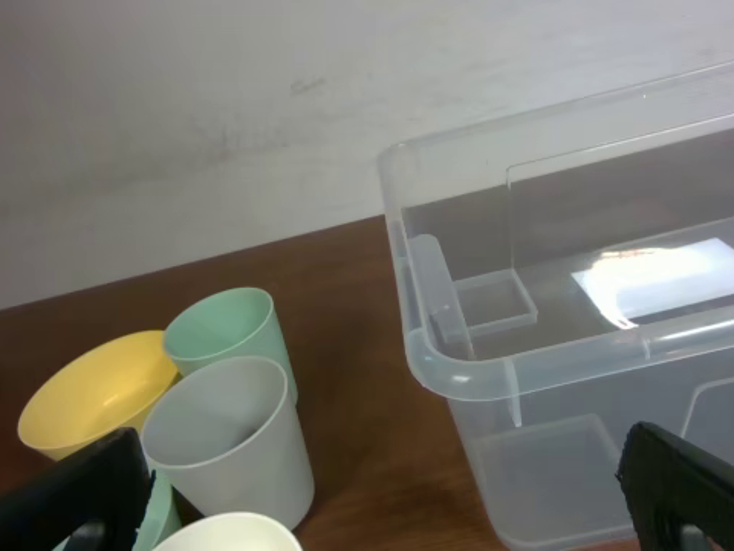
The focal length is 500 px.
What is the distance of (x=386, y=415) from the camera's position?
13.28 inches

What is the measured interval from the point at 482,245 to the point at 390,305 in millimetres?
98

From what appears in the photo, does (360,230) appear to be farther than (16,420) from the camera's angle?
Yes

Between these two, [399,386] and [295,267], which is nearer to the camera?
[399,386]

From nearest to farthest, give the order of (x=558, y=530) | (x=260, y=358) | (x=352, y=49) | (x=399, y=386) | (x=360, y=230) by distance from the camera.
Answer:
(x=558, y=530), (x=260, y=358), (x=399, y=386), (x=352, y=49), (x=360, y=230)

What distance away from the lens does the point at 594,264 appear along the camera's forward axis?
0.414m

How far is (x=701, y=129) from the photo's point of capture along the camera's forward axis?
37.2cm

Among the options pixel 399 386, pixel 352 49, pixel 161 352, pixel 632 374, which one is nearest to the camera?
pixel 632 374

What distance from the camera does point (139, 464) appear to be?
9.5 centimetres

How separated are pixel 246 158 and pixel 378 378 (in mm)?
335

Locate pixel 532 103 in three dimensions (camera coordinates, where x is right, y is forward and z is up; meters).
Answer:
(0.191, 0.560, 0.198)

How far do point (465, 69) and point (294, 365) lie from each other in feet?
1.204

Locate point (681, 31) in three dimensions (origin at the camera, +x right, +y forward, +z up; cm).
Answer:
(34.8, 52.9, 27.0)

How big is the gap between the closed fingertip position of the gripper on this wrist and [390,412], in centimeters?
25.1

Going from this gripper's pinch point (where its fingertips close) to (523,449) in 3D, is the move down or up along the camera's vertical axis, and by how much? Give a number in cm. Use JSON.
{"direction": "down", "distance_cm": 3.5}

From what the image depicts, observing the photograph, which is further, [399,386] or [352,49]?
[352,49]

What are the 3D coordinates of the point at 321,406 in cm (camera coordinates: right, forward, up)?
(-3.2, 36.1, -9.5)

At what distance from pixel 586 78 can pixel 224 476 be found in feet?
1.794

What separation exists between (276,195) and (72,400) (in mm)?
309

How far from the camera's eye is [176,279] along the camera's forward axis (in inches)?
24.25

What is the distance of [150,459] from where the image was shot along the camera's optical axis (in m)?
0.232

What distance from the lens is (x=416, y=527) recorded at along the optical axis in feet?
0.861

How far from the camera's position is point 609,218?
16.04 inches

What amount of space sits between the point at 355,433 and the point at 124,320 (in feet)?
1.140

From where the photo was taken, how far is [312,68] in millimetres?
537

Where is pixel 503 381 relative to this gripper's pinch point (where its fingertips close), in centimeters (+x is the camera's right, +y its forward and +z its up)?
(4.4, 7.4, -0.3)

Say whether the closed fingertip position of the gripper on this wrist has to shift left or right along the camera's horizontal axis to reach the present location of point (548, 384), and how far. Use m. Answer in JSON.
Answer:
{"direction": "right", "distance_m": 0.058}
